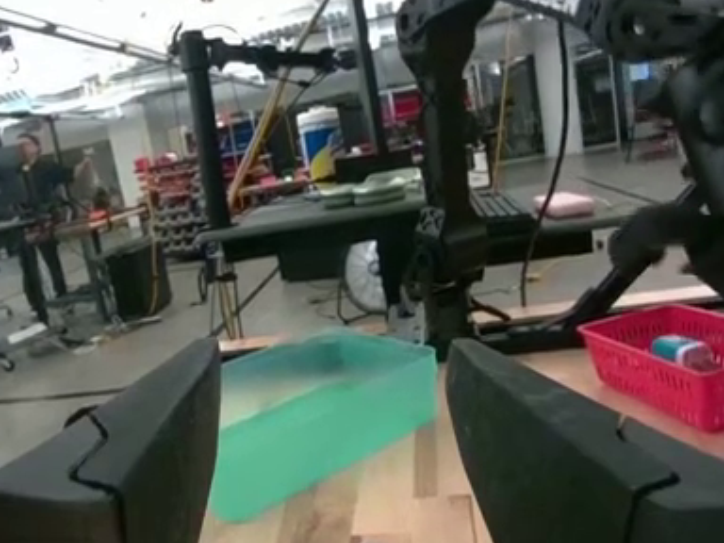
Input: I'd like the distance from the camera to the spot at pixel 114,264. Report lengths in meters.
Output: approx. 3.547 m
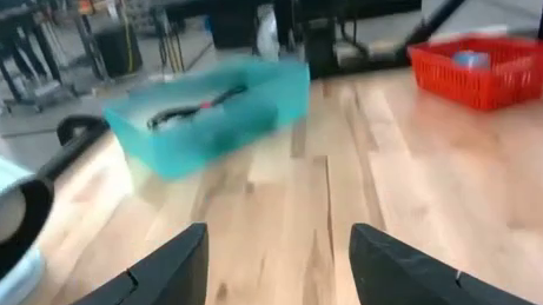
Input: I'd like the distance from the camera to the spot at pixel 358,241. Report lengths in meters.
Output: approx. 0.100 m
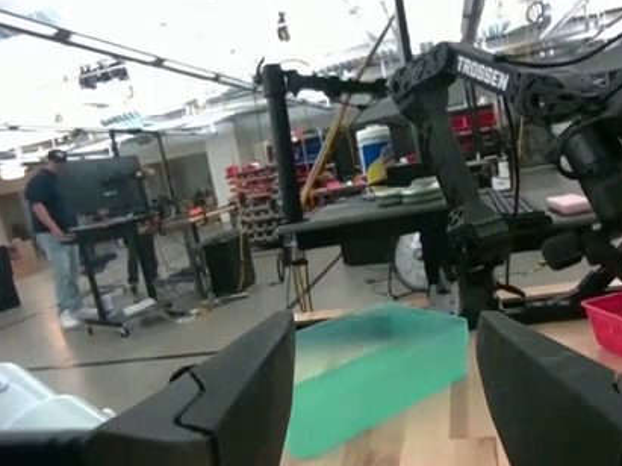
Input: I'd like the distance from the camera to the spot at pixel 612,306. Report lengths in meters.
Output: approx. 0.599 m
